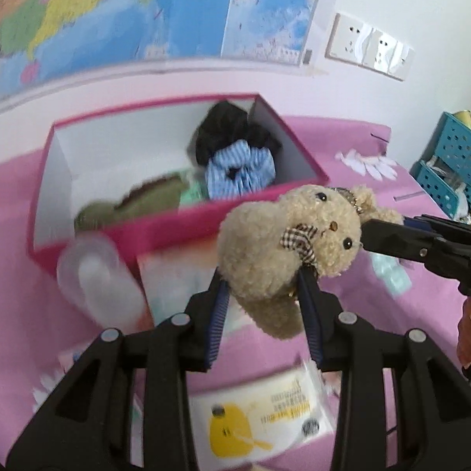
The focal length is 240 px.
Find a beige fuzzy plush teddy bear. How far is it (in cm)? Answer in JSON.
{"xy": [312, 224], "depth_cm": 11.0}
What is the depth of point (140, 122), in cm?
25.8
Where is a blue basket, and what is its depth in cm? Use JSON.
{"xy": [462, 147], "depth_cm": 57.5}
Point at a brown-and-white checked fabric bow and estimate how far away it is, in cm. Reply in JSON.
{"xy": [297, 239], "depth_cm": 10.8}
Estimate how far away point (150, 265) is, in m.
0.173
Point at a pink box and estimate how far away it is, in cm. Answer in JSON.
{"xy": [98, 154], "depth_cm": 25.7}
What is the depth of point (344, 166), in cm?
42.7
